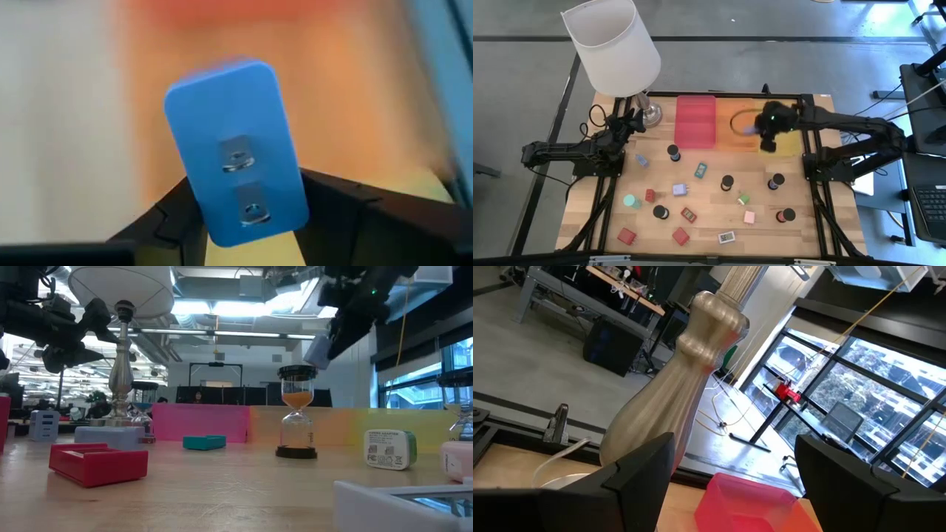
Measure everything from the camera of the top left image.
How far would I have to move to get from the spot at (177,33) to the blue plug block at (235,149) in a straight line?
About 24.3 centimeters apart.
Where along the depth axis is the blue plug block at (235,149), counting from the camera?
Depth: 7.7 centimeters.
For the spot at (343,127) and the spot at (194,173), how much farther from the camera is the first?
23.6 centimeters behind.
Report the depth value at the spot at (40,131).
Roughly 24.7 centimeters from the viewpoint.
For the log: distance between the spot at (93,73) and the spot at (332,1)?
roughly 25.7 centimeters
